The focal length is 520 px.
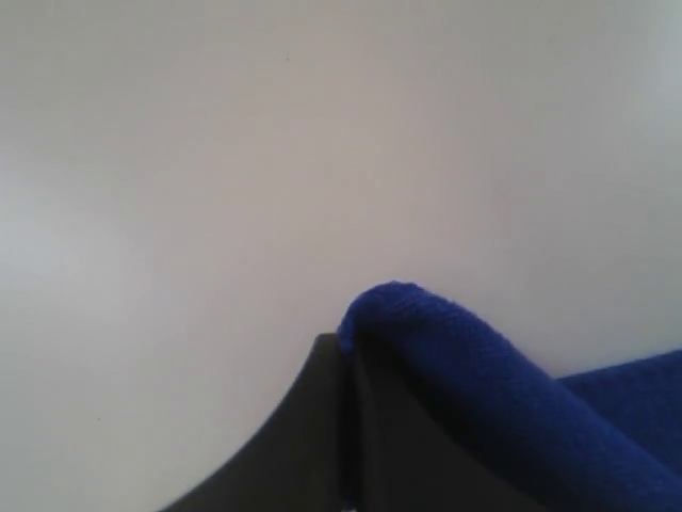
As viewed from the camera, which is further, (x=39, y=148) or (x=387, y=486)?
(x=39, y=148)

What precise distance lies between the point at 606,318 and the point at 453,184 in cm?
5.7

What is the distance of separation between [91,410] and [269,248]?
7.1 centimetres

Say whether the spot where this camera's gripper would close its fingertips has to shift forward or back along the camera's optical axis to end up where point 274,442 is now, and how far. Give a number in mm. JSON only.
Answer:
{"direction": "back", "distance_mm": 45}

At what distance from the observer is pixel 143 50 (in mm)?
203

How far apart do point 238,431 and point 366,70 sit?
0.407 ft

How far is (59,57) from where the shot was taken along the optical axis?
0.684 ft

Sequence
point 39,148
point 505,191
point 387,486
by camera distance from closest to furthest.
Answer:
point 387,486, point 505,191, point 39,148

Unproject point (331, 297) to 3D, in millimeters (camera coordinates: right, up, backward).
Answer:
(-2, -20, -159)

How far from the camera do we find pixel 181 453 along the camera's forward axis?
15.0 cm

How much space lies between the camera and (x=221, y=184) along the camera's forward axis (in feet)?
0.58

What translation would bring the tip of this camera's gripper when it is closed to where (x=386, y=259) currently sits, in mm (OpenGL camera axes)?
(13, 23, -41)

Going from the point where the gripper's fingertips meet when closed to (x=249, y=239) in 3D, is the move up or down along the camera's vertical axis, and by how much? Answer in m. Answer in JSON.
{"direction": "up", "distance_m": 0.030}

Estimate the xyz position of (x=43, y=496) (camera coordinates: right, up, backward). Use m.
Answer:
(-0.085, -0.076, -0.151)

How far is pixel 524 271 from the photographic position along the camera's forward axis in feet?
0.50

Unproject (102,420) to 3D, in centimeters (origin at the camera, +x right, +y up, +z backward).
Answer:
(-7.0, -5.6, -15.7)

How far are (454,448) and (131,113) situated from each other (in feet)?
0.55

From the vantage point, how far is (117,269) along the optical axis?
0.17 meters

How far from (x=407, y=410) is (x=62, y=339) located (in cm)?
13.0

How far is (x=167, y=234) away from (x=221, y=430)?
0.07 meters

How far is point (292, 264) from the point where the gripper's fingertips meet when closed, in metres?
0.05

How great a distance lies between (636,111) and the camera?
16.3 centimetres

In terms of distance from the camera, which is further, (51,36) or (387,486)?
(51,36)

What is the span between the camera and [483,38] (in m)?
0.18

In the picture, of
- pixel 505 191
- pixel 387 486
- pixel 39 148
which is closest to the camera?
pixel 387 486

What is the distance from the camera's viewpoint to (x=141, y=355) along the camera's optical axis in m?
0.16
